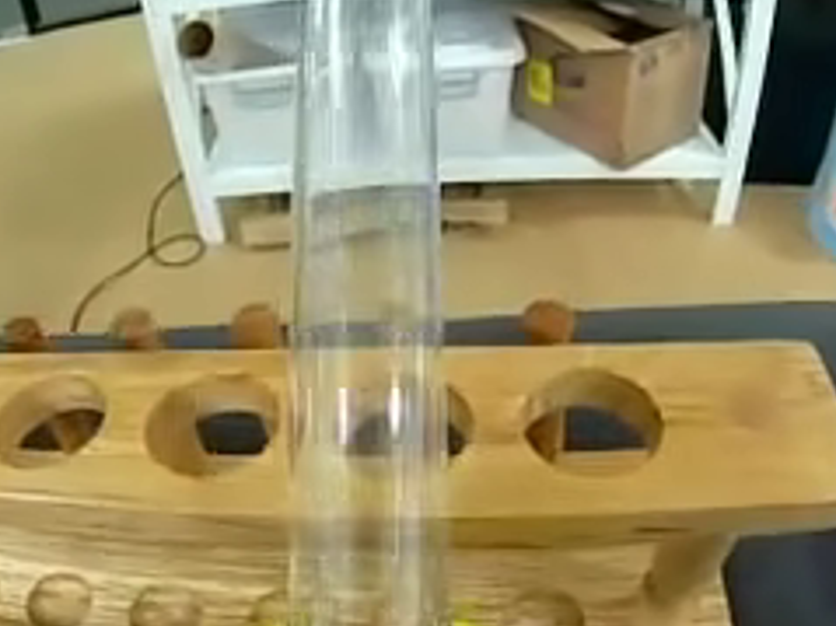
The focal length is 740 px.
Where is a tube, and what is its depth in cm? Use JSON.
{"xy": [365, 431], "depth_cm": 9.4}
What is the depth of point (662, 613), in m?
0.16
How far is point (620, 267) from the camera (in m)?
1.44
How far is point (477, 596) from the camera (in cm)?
16.4
